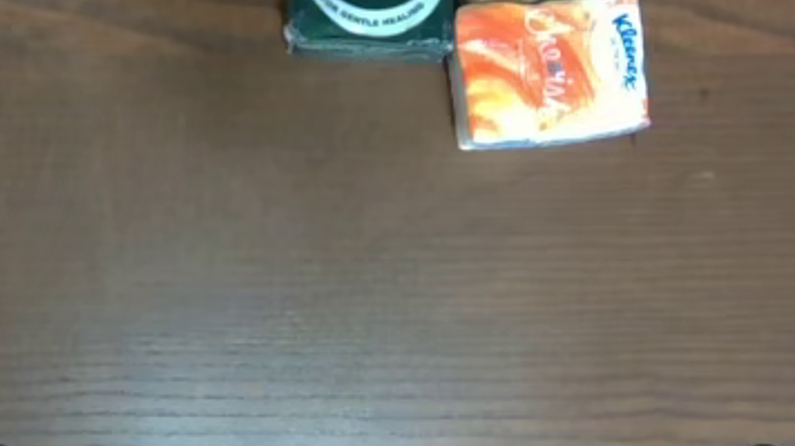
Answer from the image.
Before the grasp: does the orange tissue packet fit within a 10 centimetres grip aperture? Yes or no? yes
Depth reading at the orange tissue packet? Tell me briefly. Roughly 27.2 centimetres.
